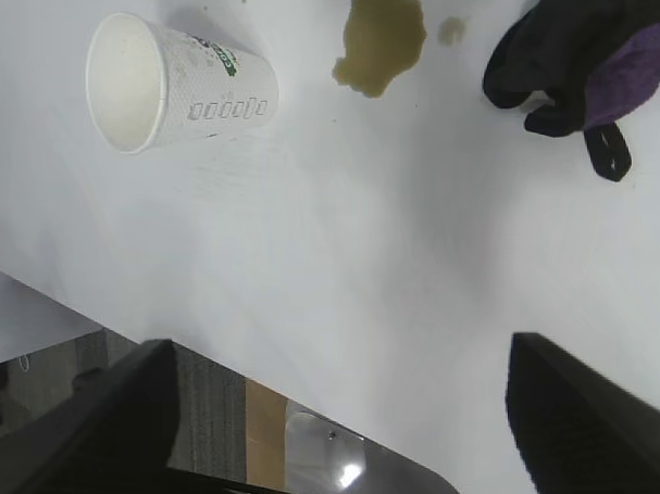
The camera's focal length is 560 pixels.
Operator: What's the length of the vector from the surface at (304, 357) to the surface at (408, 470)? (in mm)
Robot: Roughly 115 mm.
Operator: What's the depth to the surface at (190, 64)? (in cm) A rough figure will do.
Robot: Roughly 34 cm.
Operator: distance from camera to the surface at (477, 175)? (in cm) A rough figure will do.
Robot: Roughly 35 cm.
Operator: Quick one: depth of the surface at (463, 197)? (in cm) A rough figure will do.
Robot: Roughly 35 cm.
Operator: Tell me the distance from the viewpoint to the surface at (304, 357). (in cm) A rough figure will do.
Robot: Roughly 46 cm.
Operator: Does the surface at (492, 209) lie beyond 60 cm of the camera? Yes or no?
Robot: No.
